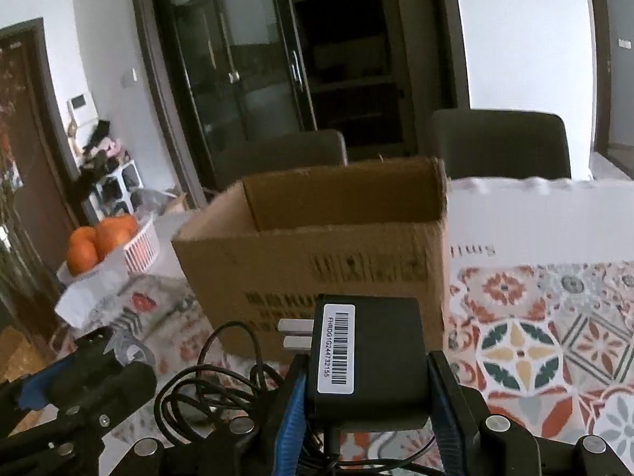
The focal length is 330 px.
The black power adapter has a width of 4 centimeters.
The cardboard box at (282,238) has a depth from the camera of 23 centimeters.
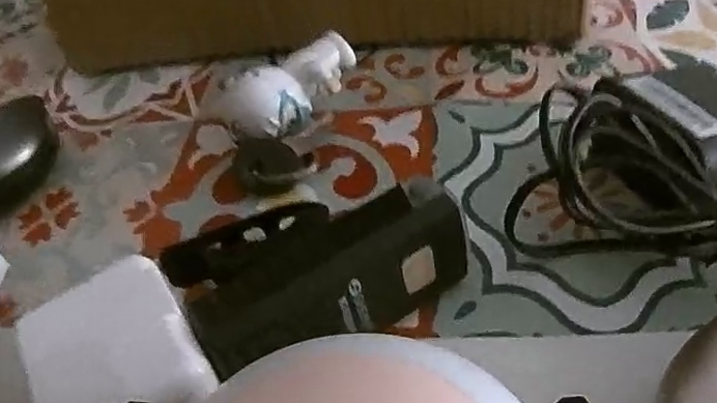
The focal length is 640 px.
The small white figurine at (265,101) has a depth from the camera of 21 centimeters.
